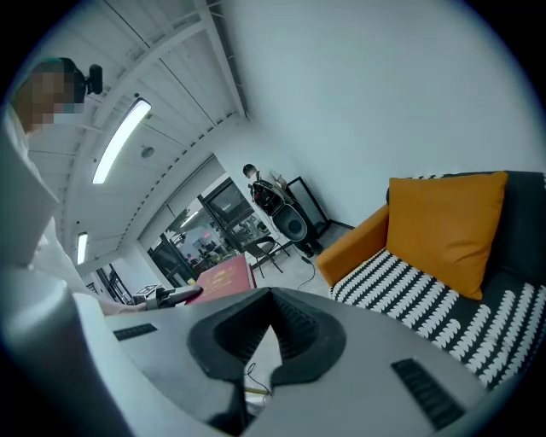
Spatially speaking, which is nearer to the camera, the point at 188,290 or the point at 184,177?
the point at 188,290

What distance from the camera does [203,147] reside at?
7.106ft

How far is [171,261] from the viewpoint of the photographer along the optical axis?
2803mm

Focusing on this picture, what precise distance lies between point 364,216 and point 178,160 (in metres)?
3.274

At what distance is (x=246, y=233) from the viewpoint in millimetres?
2650

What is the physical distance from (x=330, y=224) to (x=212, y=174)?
2434 mm

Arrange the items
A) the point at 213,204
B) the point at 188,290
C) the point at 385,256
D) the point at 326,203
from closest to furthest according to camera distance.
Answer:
the point at 188,290 < the point at 385,256 < the point at 326,203 < the point at 213,204

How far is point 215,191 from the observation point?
2496 mm

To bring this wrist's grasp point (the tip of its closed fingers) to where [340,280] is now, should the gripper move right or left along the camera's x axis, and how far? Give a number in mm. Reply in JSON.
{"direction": "right", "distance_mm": 363}

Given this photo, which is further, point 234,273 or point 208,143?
point 208,143

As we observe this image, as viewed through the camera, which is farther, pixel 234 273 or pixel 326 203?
pixel 326 203

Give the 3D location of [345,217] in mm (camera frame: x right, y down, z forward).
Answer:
(896, -28, 1496)

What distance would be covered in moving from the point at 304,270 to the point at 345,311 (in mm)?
1542

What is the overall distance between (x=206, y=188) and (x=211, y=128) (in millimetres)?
1209

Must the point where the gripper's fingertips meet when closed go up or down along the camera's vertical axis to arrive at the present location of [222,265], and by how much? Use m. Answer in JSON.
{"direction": "down", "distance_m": 0.089}

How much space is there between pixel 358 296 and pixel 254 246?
1.473 meters

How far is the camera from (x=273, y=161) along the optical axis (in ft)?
7.354

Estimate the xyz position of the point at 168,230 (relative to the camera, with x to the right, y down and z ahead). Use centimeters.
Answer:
(-260.9, 28.1, 265.5)

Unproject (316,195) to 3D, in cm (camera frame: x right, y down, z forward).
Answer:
(64.7, -36.6, 193.0)

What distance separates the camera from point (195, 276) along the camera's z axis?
291.2cm

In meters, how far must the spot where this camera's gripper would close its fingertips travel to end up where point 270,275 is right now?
1.944

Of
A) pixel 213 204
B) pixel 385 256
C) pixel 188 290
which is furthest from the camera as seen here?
pixel 213 204

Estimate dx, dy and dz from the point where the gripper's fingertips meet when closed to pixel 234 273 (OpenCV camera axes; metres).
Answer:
(-0.095, 0.085, 0.200)

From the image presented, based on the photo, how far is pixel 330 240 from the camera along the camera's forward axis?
1.639m

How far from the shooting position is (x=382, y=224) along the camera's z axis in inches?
22.32

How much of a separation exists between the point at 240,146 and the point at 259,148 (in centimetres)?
37.5

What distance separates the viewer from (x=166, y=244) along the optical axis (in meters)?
2.710
